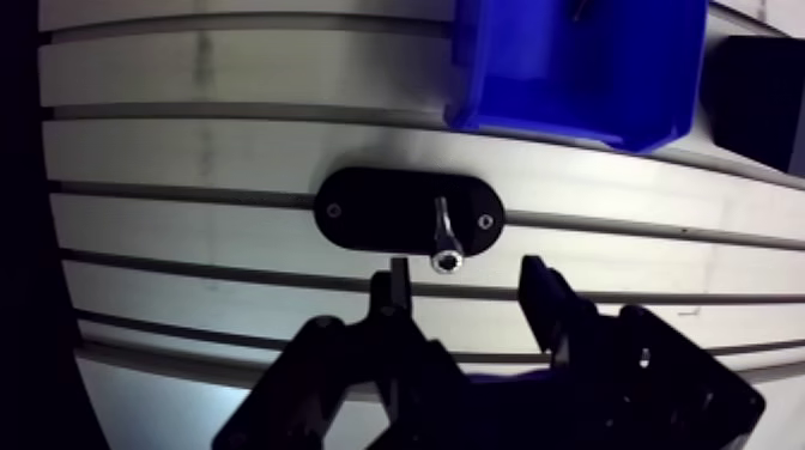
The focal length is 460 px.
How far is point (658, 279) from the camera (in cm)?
27.3
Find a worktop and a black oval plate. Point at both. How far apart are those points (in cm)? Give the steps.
Worktop: at (179, 156), depth ≈ 24.5 cm
Black oval plate: at (359, 210), depth ≈ 24.4 cm
Difference in the image plane ≈ 11.1 cm
Depth difference = 24.5 − 24.4 = 0.1 cm
Straight-line distance = √(difference in the image plane² + depth difference²) = √(11.1² + 0.1²) = 11.1 cm
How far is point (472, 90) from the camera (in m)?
0.165
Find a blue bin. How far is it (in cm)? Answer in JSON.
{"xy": [563, 119], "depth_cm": 20.8}
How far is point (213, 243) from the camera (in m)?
0.265
